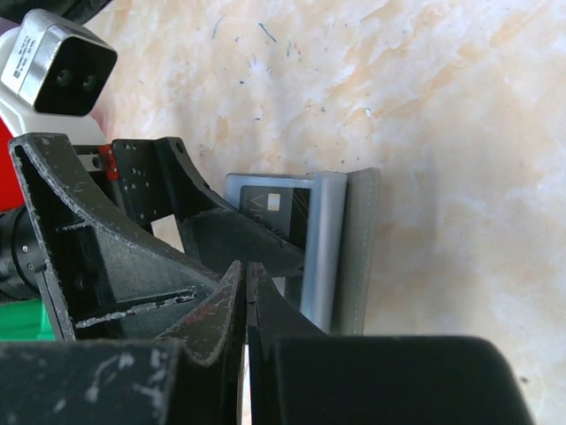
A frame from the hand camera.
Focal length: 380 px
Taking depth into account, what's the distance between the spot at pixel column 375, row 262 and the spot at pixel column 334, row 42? 138 mm
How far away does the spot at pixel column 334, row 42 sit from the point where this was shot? 242 mm
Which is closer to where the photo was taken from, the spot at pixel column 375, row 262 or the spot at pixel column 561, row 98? the spot at pixel column 561, row 98
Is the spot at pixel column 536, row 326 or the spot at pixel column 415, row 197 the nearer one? the spot at pixel column 536, row 326
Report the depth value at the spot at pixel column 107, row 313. 146 mm
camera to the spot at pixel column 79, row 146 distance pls 190 mm
